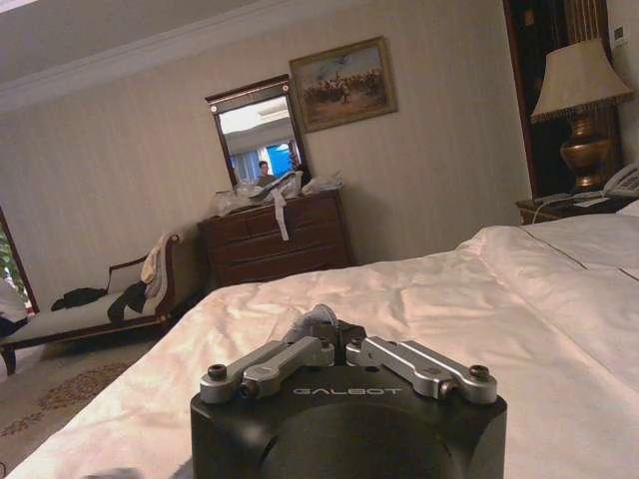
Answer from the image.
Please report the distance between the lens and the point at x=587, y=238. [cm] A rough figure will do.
About 110 centimetres.
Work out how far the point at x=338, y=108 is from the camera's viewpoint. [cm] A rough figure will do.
The camera is 338 centimetres from the point at x=338, y=108.
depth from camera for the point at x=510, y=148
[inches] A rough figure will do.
130 inches from the camera.
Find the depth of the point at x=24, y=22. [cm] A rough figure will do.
It's roughly 271 centimetres from the lens.
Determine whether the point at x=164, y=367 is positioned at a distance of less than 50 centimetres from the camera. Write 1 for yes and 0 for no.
0
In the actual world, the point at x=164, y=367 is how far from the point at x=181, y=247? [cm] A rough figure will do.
About 220 centimetres apart.
